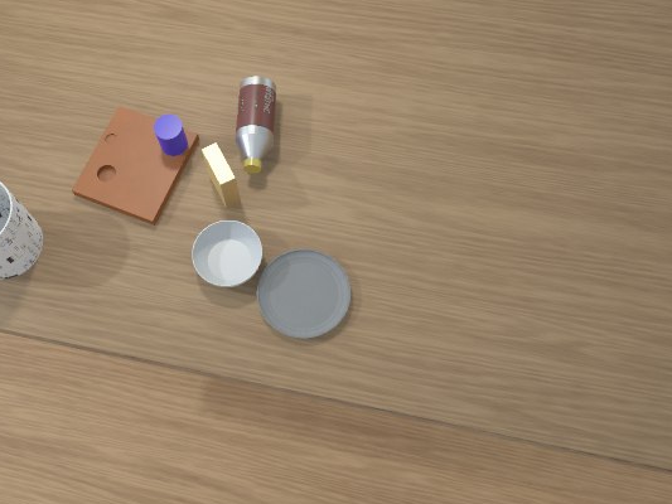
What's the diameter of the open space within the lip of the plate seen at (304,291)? 14.8 cm
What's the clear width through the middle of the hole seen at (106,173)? 3.3 cm
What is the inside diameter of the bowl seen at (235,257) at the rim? 11.3 cm
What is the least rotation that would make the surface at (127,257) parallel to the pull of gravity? 90°
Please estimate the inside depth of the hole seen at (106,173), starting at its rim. 1.1 cm
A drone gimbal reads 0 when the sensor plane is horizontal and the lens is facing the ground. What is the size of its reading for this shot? 21°
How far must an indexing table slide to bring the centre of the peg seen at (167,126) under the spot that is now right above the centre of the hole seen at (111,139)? 11.4 cm
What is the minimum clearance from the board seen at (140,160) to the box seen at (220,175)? 4.7 cm
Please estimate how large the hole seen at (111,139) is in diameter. 2.2 cm
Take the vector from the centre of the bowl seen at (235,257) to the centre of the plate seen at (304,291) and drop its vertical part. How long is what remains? 13.8 cm
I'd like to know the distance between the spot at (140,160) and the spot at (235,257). 24.7 cm
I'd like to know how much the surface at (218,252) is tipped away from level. 1°
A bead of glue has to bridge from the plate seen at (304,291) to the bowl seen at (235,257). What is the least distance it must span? 1.2 cm
